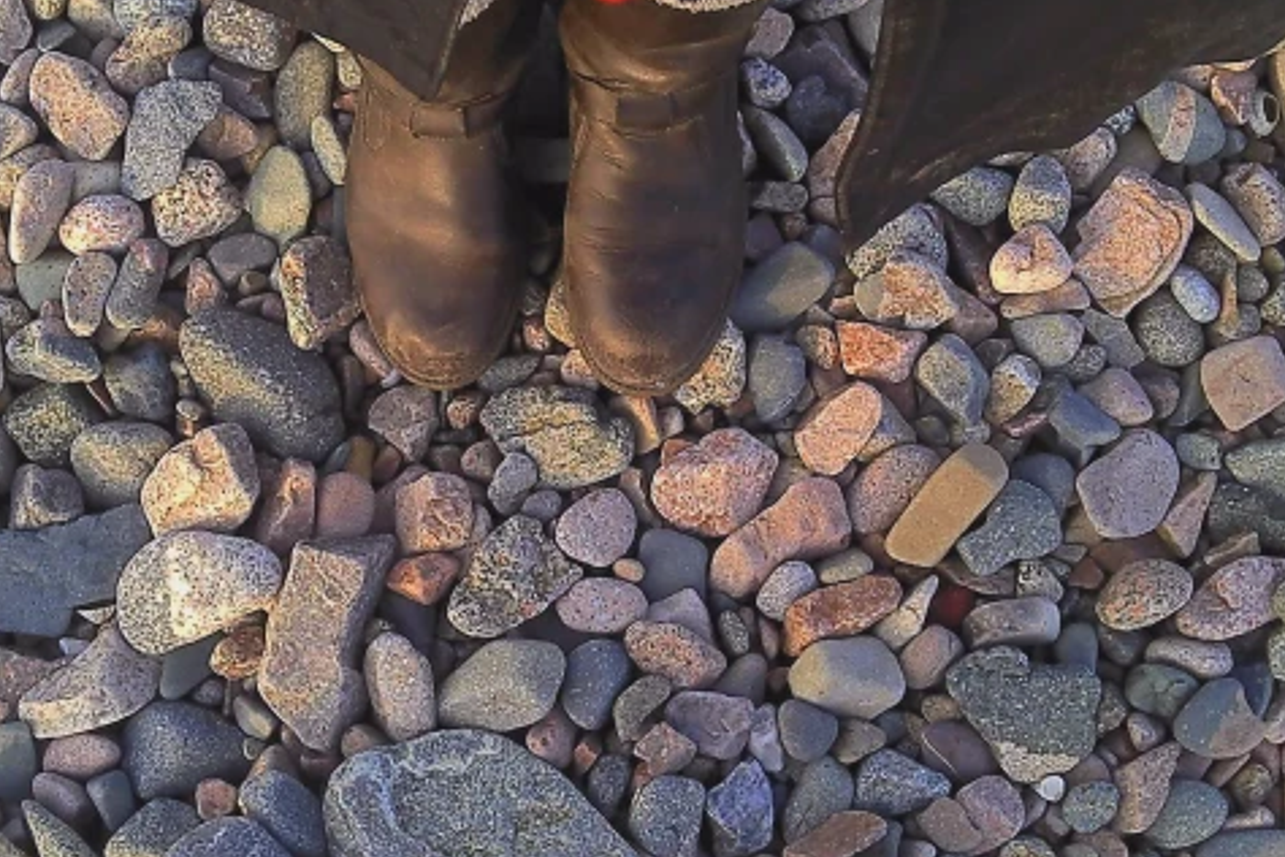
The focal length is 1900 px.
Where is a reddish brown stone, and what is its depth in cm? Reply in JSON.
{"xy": [782, 538], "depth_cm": 101.3}
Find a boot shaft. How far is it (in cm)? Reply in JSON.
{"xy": [651, 44], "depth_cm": 83.9}
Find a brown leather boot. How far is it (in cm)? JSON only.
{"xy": [443, 199], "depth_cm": 94.6}
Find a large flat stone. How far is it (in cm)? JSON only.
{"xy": [467, 833], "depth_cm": 98.2}
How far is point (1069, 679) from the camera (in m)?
0.997
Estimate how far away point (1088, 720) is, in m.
0.995
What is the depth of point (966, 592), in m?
1.018
